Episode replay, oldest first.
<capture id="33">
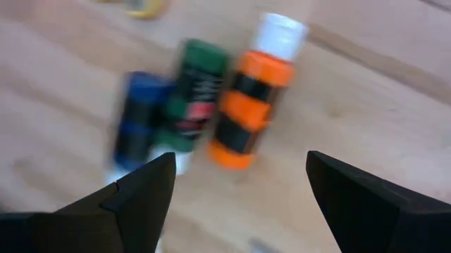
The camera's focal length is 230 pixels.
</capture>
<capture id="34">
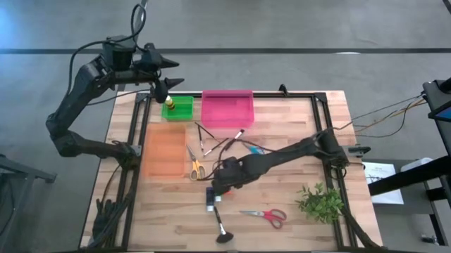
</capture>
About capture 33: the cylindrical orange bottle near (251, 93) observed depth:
14.0 cm
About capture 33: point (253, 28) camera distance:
15.9 cm
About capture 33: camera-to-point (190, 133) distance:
16.0 cm
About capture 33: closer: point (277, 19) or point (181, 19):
point (277, 19)
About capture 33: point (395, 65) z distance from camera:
14.2 cm
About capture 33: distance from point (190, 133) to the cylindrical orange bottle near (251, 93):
5.2 cm
